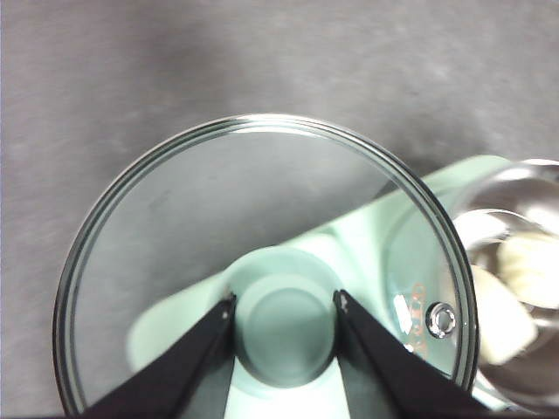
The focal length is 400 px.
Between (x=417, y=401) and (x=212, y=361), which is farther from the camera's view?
(x=212, y=361)

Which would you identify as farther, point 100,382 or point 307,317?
point 100,382

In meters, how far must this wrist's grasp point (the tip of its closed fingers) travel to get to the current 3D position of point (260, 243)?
0.234

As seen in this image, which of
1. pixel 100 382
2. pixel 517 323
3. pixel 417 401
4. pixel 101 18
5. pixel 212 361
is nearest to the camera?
pixel 417 401

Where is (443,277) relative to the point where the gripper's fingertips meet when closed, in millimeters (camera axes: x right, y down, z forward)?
(61, -3, 34)

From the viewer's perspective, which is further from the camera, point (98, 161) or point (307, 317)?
point (98, 161)

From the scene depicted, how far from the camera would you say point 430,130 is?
40.7 cm

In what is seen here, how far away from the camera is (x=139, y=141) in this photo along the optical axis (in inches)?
14.25

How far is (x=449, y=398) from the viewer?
0.230ft

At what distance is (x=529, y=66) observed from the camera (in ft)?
1.428

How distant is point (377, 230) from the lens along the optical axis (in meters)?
0.319

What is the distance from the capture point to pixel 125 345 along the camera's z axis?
0.332 m

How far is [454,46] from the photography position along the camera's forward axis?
426mm

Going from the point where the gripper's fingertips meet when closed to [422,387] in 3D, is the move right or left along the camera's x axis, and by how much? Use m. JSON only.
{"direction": "right", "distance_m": 0.024}

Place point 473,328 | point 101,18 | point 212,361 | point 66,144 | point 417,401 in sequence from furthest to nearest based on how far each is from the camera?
point 101,18, point 66,144, point 473,328, point 212,361, point 417,401

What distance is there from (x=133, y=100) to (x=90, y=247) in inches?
10.29

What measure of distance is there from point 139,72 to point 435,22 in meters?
0.311

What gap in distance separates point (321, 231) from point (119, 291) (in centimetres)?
18.2

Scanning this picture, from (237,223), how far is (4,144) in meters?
0.211

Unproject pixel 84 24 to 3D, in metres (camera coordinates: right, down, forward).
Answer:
(-0.188, -0.173, 0.372)

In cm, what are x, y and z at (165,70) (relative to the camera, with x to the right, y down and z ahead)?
(-11.4, -13.2, 37.7)

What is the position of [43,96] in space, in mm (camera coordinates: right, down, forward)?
(-217, -102, 356)

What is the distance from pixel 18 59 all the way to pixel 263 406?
0.373m

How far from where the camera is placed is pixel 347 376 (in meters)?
0.104

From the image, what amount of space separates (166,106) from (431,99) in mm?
266

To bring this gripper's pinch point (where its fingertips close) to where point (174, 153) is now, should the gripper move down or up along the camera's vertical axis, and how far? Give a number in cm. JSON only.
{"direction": "up", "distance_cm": 5.2}

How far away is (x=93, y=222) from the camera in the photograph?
14.4 centimetres
